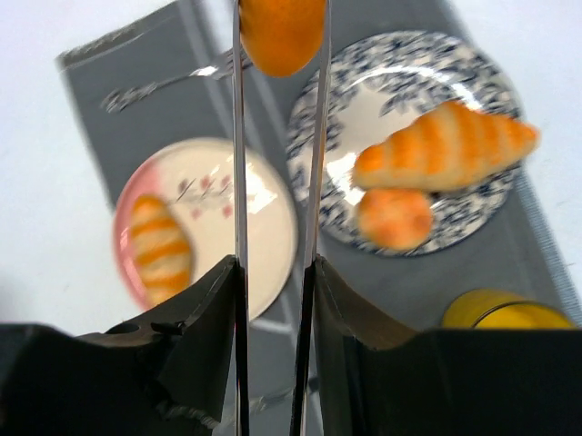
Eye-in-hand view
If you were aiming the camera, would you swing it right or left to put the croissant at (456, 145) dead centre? right
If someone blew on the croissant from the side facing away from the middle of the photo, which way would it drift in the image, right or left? left
